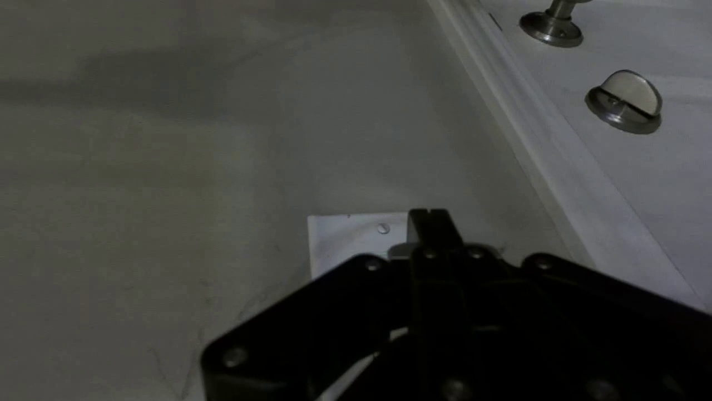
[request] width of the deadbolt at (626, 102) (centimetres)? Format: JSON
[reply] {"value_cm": 5.8}
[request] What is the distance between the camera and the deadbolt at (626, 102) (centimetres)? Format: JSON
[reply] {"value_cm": 34.7}
